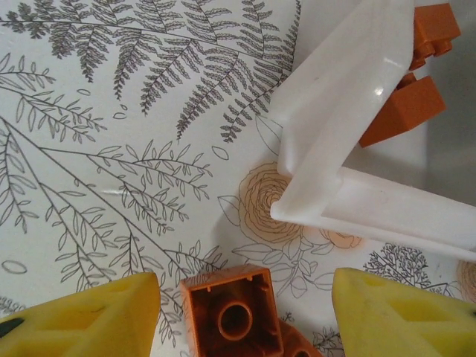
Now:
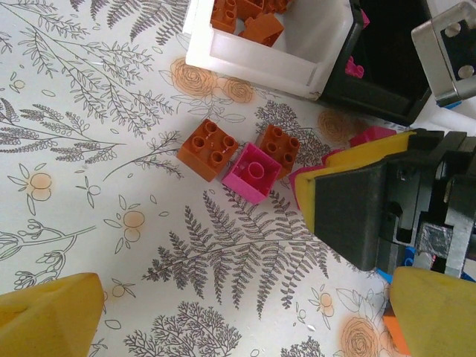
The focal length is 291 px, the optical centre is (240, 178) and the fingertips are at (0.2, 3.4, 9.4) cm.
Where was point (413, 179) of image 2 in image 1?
out of view
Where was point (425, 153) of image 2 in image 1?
out of view
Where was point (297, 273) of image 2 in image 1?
out of view
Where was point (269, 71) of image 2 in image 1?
[429, 235]
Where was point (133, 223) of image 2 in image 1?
out of view
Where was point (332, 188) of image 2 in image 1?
out of view
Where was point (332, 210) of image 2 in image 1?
out of view
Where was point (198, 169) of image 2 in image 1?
out of view
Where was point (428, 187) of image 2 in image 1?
out of view
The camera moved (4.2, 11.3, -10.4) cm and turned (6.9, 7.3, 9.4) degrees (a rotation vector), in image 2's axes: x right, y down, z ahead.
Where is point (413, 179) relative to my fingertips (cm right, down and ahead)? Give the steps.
Match in image 1: out of view, so can't triangulate
Depth by eye ≈ 13.0 cm
Right of the camera = (x − centre x) × depth ÷ focal length = (413 − 240) × 13.0 ÷ 291 = 7.7 cm
Down from the camera = (y − centre y) × depth ÷ focal length = (179 − 178) × 13.0 ÷ 291 = 0.0 cm
Offset = (right, down, depth) − fingertips = (7.7, 0.0, 13.0) − (0.2, 3.4, 9.4) = (7.5, -3.4, 3.6) cm
If I closed now, would that point be between the fingertips? no
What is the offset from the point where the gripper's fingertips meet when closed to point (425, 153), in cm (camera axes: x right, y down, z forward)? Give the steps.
Match in image 1: out of view, so can't triangulate
Depth by eye ≈ 13.9 cm
Right of the camera = (x − centre x) × depth ÷ focal length = (425 − 240) × 13.9 ÷ 291 = 8.8 cm
Down from the camera = (y − centre y) × depth ÷ focal length = (153 − 178) × 13.9 ÷ 291 = -1.2 cm
Offset = (right, down, depth) − fingertips = (8.8, -1.2, 13.9) − (0.2, 3.4, 9.4) = (8.6, -4.6, 4.5) cm
If I closed now, would that point be between the fingertips? no
